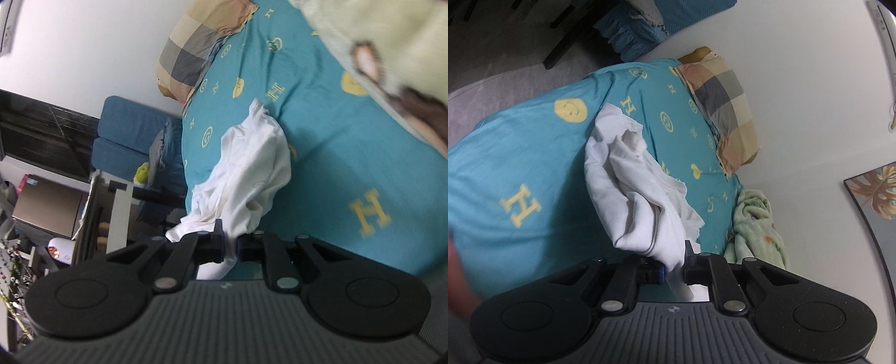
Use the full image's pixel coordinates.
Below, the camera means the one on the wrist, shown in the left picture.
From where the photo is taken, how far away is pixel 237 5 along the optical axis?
30.01 inches

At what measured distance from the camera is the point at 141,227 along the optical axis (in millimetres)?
1583

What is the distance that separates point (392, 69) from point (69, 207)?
238.3cm

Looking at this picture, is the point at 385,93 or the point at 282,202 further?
the point at 282,202

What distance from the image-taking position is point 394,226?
17.5 cm

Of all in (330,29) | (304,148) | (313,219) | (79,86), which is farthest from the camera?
(79,86)

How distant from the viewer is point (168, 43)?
0.996 metres

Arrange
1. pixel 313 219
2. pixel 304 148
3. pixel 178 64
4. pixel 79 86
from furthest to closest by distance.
pixel 79 86 → pixel 178 64 → pixel 304 148 → pixel 313 219

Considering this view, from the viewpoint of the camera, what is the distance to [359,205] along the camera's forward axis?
223 millimetres

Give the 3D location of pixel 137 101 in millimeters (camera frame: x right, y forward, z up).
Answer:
(-663, 1364, 529)

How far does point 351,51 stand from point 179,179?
127.8cm

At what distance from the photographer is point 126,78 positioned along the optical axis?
1.214m

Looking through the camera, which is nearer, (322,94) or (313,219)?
(313,219)

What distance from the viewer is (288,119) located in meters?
0.381

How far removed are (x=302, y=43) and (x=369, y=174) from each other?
366 mm

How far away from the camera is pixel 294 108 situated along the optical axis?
1.233ft

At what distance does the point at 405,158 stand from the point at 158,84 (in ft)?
4.512

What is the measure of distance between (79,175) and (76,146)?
38.4 cm

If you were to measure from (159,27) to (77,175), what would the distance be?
1709 mm

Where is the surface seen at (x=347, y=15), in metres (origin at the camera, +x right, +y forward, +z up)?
(0.125, 0.143, 0.165)

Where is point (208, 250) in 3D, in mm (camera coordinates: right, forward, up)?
(-10, 96, -38)

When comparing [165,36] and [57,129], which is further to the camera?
[57,129]

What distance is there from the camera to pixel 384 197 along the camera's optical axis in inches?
7.73
